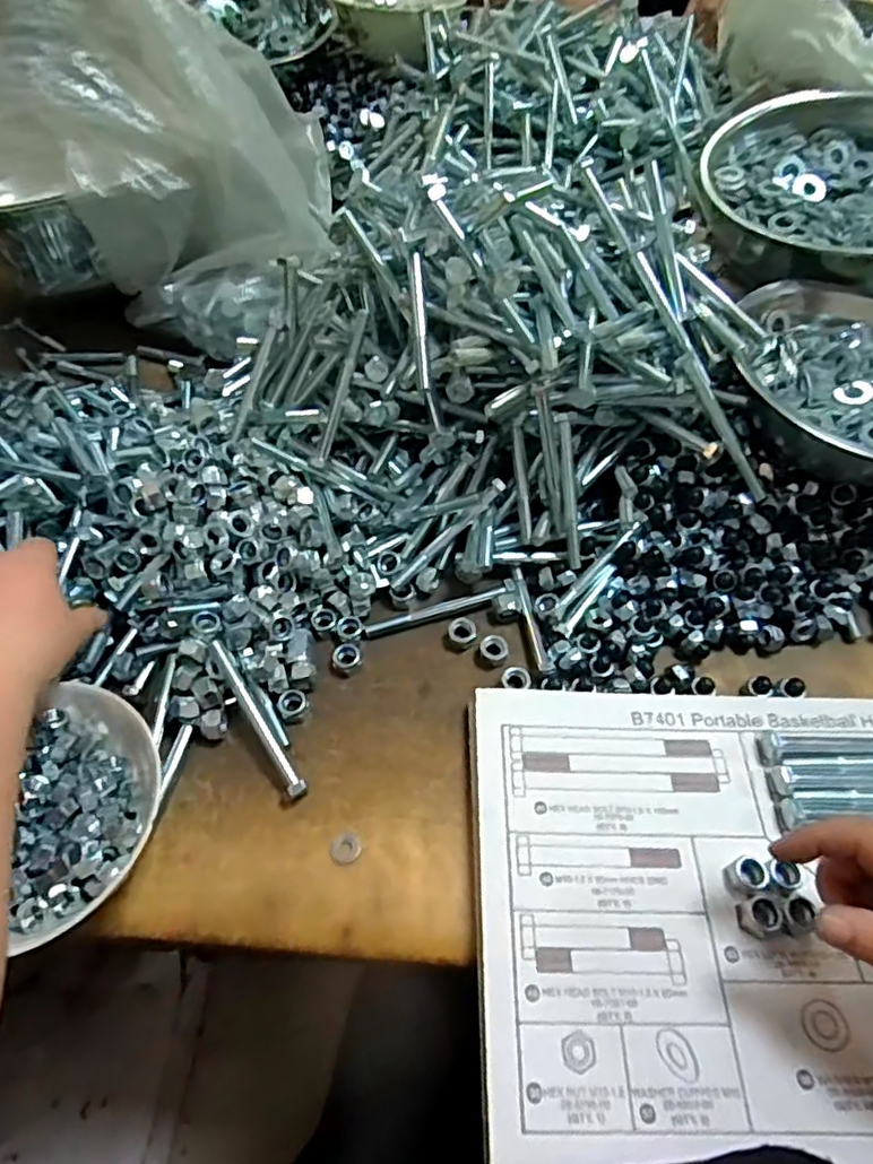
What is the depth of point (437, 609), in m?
0.455
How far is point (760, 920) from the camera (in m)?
0.342
